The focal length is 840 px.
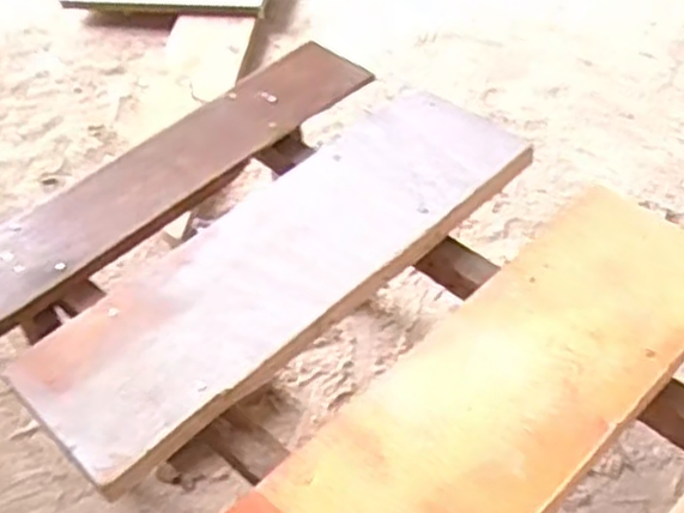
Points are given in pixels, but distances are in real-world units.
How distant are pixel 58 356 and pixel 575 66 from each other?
733 mm

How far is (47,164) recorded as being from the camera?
0.949 meters

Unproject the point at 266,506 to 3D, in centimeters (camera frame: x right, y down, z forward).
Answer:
(-3.8, 12.5, 41.9)

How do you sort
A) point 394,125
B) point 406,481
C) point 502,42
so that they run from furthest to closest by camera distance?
point 502,42, point 394,125, point 406,481

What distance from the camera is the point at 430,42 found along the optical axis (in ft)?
3.466

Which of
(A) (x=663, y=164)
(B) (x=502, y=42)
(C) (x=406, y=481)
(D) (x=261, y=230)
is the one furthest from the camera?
(B) (x=502, y=42)

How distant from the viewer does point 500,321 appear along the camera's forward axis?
485mm

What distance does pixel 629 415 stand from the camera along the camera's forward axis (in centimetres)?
44.3

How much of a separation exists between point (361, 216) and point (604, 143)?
18.39 inches

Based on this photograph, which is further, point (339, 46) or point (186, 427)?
point (339, 46)

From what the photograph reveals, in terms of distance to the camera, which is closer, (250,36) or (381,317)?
(381,317)

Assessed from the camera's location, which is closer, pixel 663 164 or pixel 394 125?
pixel 394 125

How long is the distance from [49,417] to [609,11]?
0.898 metres

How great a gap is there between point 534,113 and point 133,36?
53.0 cm

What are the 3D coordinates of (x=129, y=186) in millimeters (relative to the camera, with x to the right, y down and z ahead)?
(-149, -49, 594)

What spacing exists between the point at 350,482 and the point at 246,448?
0.070m

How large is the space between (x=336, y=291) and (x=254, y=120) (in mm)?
197

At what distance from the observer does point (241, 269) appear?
527 mm

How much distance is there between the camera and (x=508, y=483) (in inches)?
16.48

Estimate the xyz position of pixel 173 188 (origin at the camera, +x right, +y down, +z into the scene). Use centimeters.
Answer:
(-11.9, -4.8, 59.7)

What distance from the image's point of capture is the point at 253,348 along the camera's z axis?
484mm

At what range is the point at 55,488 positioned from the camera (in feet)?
2.264

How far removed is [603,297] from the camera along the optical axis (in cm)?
48.5
